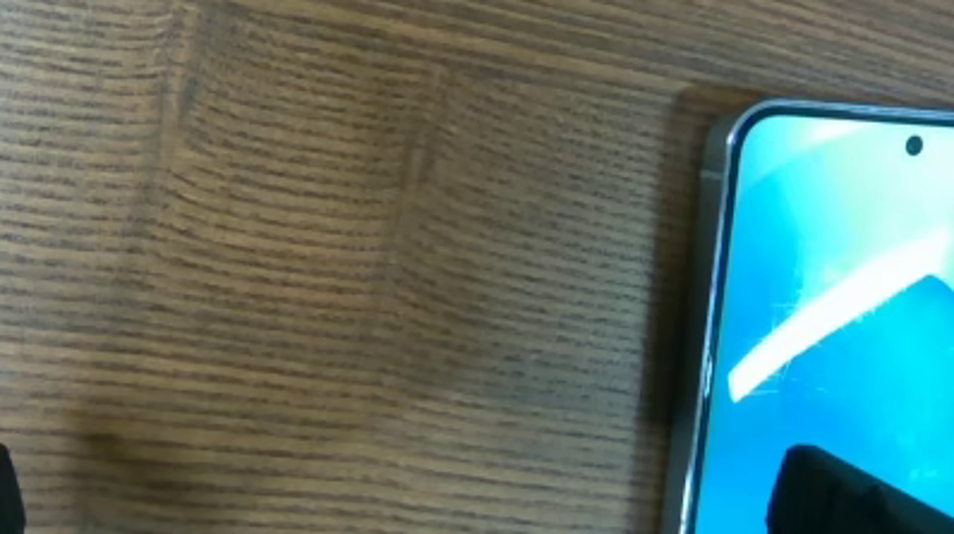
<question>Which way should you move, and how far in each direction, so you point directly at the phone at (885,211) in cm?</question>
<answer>8.3 right, 1.5 up</answer>
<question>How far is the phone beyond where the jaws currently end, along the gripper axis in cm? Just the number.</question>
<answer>4.8</answer>
